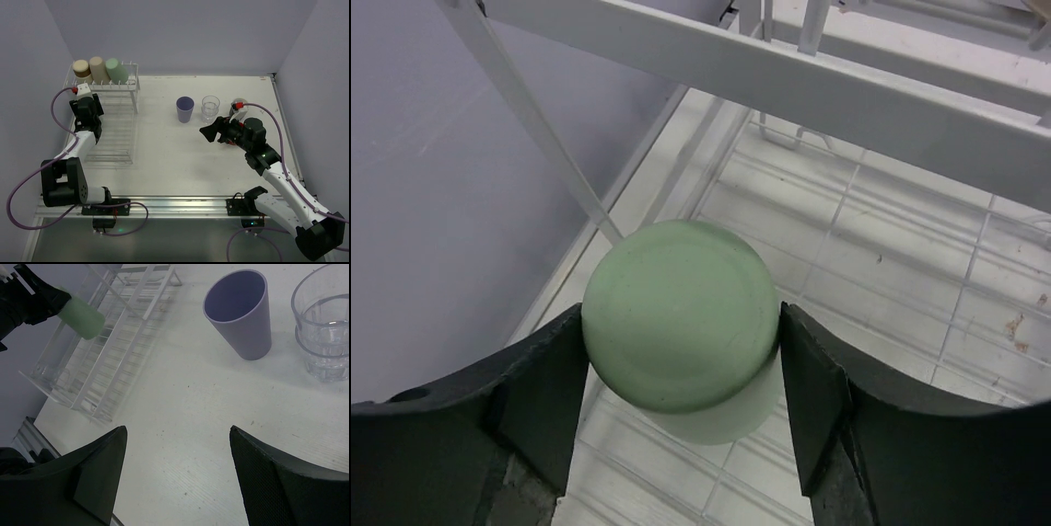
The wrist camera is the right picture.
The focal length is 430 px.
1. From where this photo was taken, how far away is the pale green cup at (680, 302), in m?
0.126 m from the camera.
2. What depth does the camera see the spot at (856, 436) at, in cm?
Around 7.4 cm.
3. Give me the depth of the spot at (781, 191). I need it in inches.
It's 13.2 in away.
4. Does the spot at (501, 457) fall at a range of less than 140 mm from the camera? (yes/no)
Yes.
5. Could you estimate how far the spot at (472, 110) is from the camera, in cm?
Roughly 24.1 cm.
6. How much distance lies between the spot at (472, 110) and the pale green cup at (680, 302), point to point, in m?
Estimated: 0.197 m.
